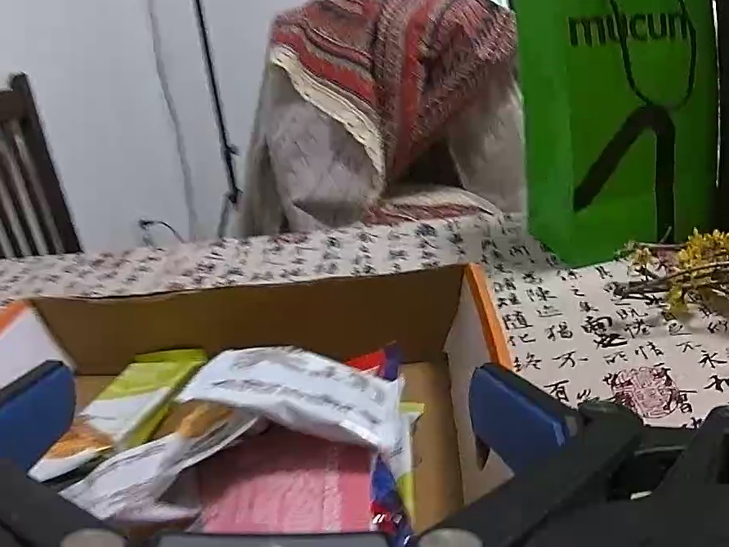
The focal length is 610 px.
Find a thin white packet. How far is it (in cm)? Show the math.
Pixel: (306, 392)
Edge pixels: (203, 366), (400, 416)
Size in pixels = √((400 - 203)² + (416 - 366)²) = 203 px
True size ≈ 8.3 cm
Depth = focal length · true size / size in pixels = 610 · 8.3 / 203 = 24.9 cm
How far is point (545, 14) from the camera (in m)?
0.43
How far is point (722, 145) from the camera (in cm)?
42.7
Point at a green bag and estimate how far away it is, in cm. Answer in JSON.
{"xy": [615, 23], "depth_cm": 40.6}
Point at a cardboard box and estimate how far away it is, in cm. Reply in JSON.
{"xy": [443, 321], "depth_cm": 38.6}
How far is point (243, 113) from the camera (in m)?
1.79
